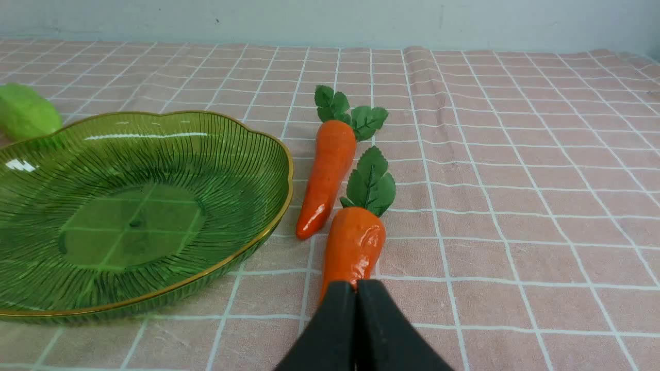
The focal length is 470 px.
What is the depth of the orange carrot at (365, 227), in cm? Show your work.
Real size: about 3.7 cm
Opposite edges: (333, 219), (385, 233)
Size in pixels = sqrt((385 - 333)^2 + (233 - 219)^2) = 54 px
Depth = focal length * real size / size in pixels = 470 * 3.7 / 54 = 32.2 cm
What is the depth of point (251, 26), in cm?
71.3
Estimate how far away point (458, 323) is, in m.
0.294
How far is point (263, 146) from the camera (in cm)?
40.2
